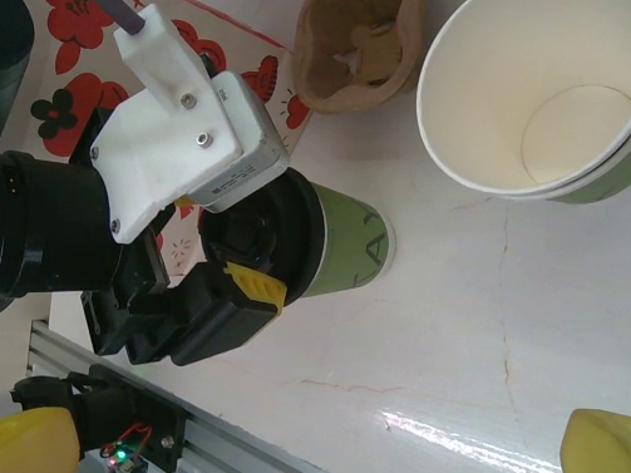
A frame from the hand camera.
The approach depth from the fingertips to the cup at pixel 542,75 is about 20cm.
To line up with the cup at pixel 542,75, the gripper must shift right.
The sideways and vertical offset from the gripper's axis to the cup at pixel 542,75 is 12cm right and 4cm up.
